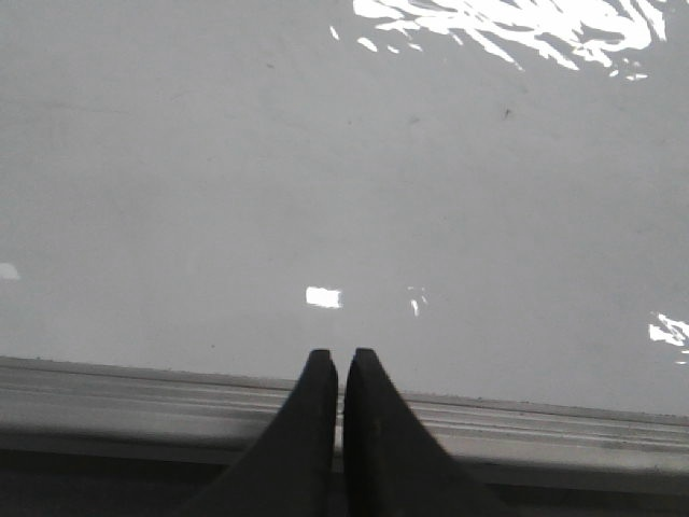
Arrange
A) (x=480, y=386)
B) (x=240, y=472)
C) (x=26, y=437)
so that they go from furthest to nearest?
1. (x=480, y=386)
2. (x=26, y=437)
3. (x=240, y=472)

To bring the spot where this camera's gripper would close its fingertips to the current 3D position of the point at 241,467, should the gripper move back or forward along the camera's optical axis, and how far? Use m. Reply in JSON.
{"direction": "back", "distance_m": 0.045}

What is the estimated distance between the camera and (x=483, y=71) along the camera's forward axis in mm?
175

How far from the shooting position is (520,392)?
0.571 feet

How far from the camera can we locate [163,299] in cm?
16.1

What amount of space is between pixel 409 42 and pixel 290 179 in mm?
59

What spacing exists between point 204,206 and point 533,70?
0.116 metres

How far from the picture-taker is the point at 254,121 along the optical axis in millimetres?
166

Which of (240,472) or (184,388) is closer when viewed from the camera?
(240,472)

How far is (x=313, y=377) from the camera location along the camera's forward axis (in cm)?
9.7

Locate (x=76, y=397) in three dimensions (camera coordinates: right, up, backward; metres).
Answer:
(-0.077, -0.046, -0.155)

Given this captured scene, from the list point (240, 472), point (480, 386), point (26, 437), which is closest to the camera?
point (240, 472)

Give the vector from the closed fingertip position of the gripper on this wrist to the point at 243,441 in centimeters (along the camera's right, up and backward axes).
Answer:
(-2.9, -2.6, -3.8)

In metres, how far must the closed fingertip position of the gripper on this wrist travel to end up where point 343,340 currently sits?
0.052

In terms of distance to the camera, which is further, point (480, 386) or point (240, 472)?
point (480, 386)

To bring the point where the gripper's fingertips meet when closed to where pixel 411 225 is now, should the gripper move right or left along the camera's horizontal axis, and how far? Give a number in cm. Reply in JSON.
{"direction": "right", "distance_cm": 2.2}

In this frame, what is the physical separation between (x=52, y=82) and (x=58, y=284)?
0.197 ft

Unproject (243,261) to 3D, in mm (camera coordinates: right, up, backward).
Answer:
(-31, -7, -165)

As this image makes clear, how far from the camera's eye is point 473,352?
0.567 feet

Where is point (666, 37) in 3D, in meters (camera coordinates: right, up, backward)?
(0.110, 0.068, -0.183)

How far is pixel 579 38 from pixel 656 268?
3.22 inches

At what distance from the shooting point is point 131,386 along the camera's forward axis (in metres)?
0.158

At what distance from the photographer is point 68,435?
0.149 meters

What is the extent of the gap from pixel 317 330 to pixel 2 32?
12.9cm

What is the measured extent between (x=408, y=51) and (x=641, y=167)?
88mm

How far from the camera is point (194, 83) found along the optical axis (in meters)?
0.164
